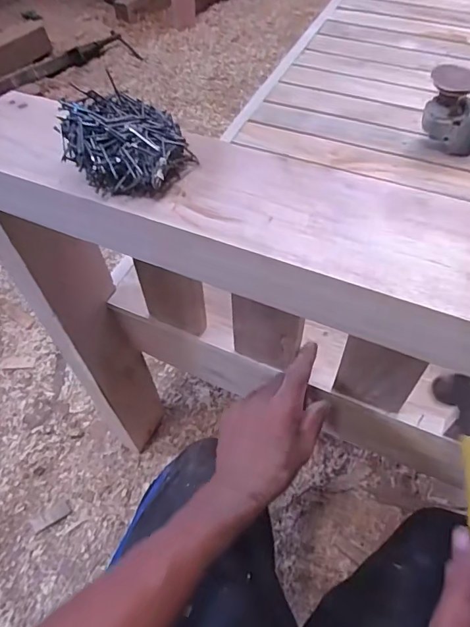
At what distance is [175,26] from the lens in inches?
74.19

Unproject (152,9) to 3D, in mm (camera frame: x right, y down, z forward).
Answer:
(-350, -1289, 1961)

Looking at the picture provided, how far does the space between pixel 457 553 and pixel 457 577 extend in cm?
1.8

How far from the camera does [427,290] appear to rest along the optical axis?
0.834 feet

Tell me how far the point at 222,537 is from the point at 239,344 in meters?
0.20

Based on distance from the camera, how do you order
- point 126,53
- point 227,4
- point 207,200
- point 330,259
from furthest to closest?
point 227,4
point 126,53
point 207,200
point 330,259

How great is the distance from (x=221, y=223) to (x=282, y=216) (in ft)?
0.13

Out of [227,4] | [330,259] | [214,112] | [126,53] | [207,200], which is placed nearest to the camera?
[330,259]

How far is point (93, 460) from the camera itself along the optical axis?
870 millimetres

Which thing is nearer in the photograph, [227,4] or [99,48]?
[99,48]

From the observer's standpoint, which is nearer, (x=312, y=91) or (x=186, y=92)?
(x=312, y=91)

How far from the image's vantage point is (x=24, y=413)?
3.050ft

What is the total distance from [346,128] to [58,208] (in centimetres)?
65.6

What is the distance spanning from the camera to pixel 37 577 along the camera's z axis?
29.35 inches

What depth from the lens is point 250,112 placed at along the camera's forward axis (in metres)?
0.90

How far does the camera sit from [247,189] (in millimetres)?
314

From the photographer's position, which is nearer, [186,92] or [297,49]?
[297,49]

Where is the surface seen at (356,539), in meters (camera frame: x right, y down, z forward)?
(0.206, 0.382, 0.784)

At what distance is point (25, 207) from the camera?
362mm

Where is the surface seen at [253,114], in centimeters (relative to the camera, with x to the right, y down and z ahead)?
(3.5, -38.4, 89.1)

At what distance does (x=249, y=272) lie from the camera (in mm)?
291

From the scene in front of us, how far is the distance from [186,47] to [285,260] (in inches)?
73.92

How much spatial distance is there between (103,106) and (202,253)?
0.13 m
